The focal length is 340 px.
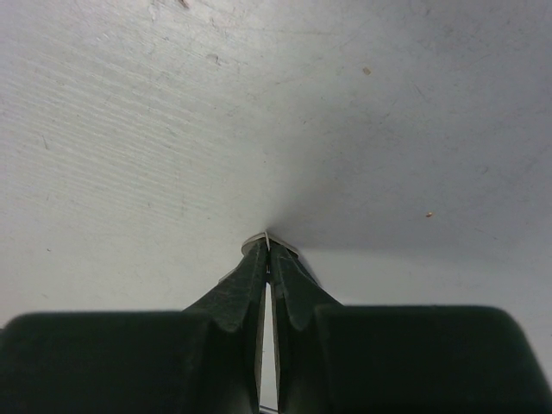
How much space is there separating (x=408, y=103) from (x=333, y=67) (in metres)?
0.026

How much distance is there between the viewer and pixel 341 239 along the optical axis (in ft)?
0.492

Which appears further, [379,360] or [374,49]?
[374,49]

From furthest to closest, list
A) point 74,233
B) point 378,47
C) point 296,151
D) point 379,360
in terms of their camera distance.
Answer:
1. point 74,233
2. point 296,151
3. point 378,47
4. point 379,360

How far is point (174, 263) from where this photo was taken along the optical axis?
181 mm

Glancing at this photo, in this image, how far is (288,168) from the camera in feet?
0.415

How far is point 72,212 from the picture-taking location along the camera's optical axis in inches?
6.39

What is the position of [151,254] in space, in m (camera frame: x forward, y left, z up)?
(0.178, 0.065, -0.026)

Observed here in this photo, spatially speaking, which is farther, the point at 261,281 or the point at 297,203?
the point at 297,203

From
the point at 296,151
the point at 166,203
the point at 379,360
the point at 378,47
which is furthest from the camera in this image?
the point at 166,203

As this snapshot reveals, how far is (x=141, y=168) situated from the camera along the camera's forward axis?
13.6cm

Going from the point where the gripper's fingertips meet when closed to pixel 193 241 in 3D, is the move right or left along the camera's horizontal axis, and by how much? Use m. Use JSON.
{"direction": "left", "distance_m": 0.036}

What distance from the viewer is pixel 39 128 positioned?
12.9 centimetres

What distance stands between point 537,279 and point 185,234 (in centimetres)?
16.2

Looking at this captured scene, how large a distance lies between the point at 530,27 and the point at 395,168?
0.052 m

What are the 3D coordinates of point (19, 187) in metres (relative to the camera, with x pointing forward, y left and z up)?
(0.155, 0.118, 0.008)

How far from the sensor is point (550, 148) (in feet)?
0.350

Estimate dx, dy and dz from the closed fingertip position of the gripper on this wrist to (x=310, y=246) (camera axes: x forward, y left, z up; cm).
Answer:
(0.7, -1.9, 0.0)

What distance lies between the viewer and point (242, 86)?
0.349ft

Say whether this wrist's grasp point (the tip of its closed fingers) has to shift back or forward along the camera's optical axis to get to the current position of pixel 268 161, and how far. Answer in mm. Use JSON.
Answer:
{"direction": "back", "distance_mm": 24}

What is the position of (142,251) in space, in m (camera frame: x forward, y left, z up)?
(0.177, 0.069, -0.024)

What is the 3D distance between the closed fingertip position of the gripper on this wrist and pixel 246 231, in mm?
13

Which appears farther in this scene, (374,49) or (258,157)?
(258,157)

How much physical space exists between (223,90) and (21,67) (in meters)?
0.069

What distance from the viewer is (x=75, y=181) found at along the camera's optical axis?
0.482ft

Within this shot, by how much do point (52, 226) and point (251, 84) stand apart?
13.5 cm
